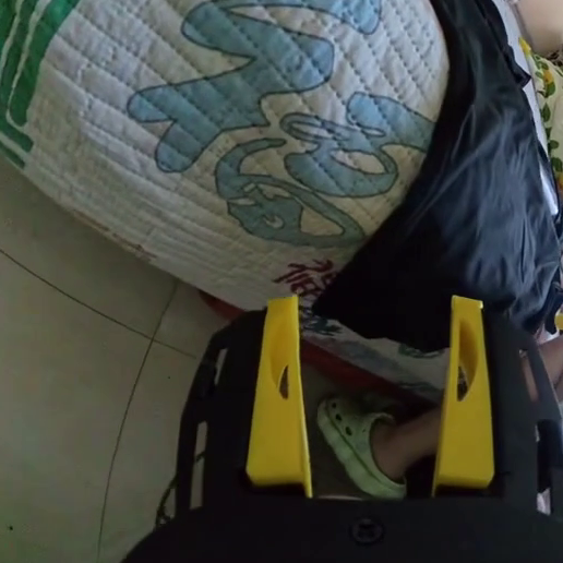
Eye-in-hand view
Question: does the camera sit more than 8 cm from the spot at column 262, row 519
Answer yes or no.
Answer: No

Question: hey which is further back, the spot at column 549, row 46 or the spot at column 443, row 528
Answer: Looks like the spot at column 549, row 46.

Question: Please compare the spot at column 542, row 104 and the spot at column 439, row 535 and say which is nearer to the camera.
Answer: The spot at column 439, row 535 sits closer.

